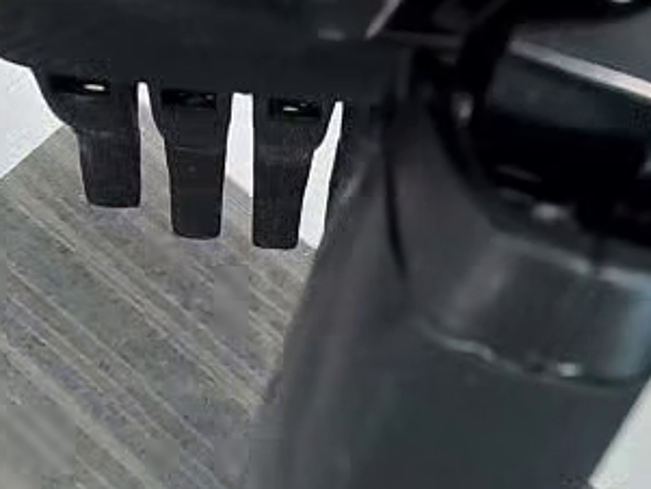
Query: The surface at (195,61) nearer to the lens than the surface at (546,239)? Write 1 for yes and 0 for no.
Result: 0
Query: Estimate how far from the lens the surface at (133,262) is. Report lengths in centimeters. Answer in a sentence.
Result: Its depth is about 66.3 centimeters.
Query: Which of the surface at (251,390) and the surface at (420,113) is at the front, depth-wise? Answer in a sentence.
Result: The surface at (420,113) sits closer.
Query: What's the depth to the surface at (401,61)? Report lengths in centimeters. Tell me briefly.
Result: 6.2 centimeters, roughly.
Query: Tell me the distance from the viewpoint to the surface at (329,260). Report lengths in centimeters. Answer in a sentence.
Result: It's 6.8 centimeters away.
